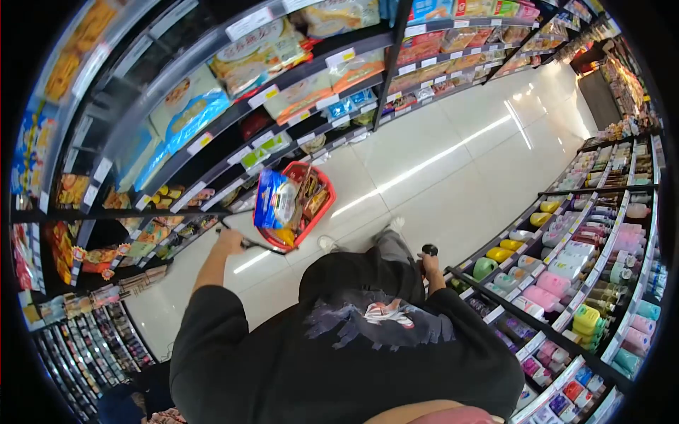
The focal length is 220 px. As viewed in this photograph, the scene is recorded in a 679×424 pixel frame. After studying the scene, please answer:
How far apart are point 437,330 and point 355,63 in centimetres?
83.3

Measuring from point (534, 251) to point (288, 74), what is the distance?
152.1 cm

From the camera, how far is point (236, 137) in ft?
2.56

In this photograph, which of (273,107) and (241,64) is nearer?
(241,64)

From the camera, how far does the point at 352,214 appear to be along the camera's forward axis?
148.0 centimetres

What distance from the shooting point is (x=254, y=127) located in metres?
0.77

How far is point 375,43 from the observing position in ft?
1.70

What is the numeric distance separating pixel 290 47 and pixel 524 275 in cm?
140.4

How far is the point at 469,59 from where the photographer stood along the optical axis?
0.82 m

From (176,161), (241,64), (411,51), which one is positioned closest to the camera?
(241,64)

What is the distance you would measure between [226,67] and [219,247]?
49.8 cm

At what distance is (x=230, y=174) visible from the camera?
0.98m

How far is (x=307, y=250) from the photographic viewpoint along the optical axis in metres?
1.43

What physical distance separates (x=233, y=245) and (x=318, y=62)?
606 mm

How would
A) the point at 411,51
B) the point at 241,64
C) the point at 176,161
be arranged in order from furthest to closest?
the point at 411,51 → the point at 176,161 → the point at 241,64

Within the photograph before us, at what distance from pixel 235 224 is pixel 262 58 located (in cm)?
102.5

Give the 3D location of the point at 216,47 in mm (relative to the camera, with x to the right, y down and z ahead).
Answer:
(-258, -347, 290)

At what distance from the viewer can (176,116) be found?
1.448 feet

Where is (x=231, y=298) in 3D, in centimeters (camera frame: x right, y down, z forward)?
(-20.7, 15.5, 34.7)

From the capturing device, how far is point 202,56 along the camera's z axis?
284mm

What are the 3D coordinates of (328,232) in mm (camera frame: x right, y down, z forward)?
(-87, 112, 1429)
